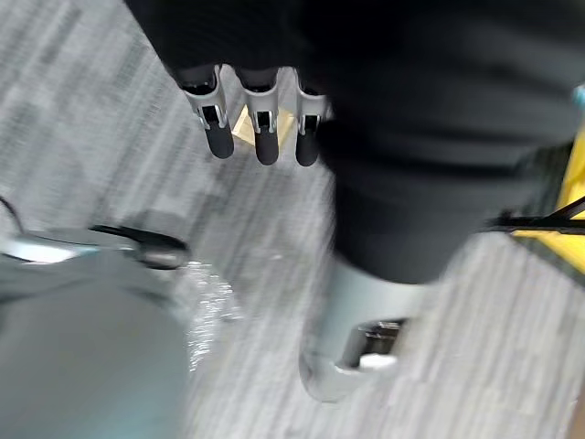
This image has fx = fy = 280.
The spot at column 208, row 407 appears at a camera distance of 27.6 inches.
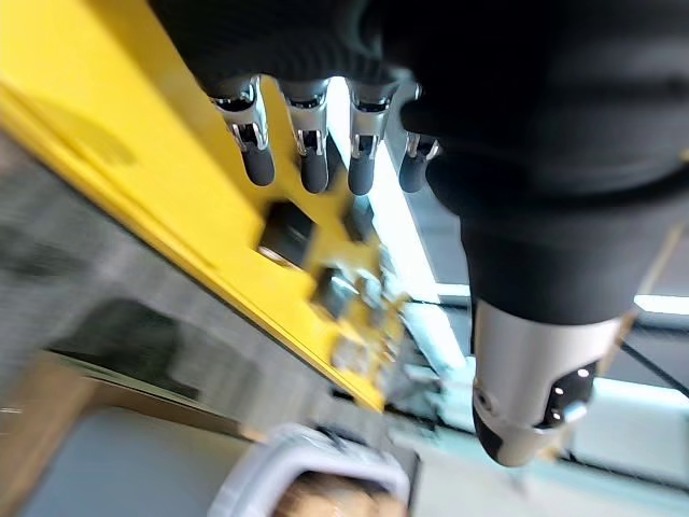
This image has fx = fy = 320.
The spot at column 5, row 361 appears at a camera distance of 16.2 inches.
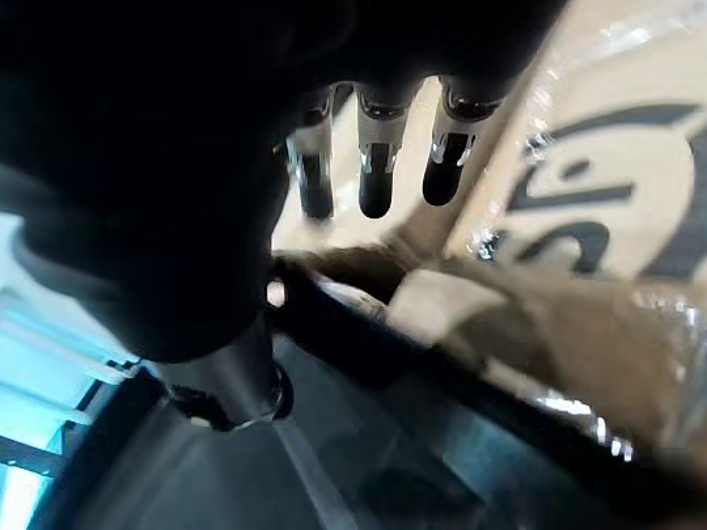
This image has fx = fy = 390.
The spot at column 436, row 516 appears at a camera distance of 4.1 inches.
